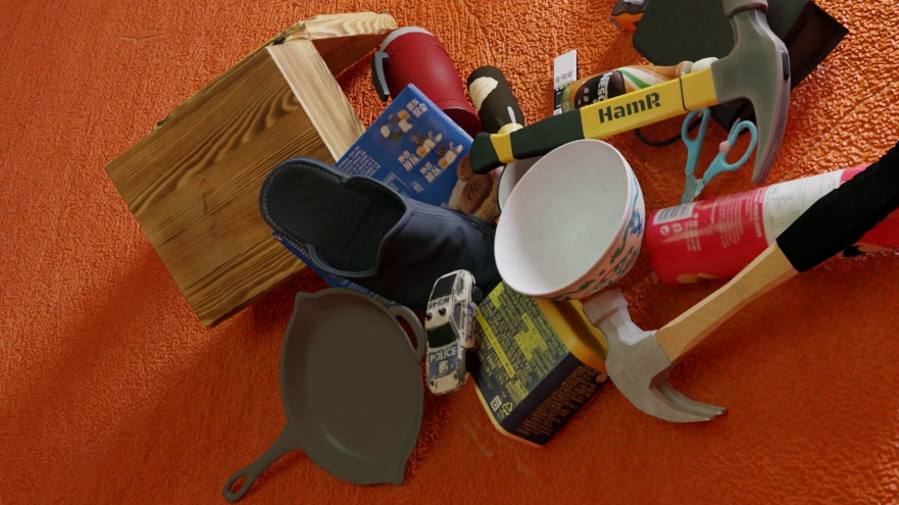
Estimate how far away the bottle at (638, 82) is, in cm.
87.7
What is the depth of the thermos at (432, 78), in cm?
108.3
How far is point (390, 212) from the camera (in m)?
0.93
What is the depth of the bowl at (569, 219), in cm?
79.8
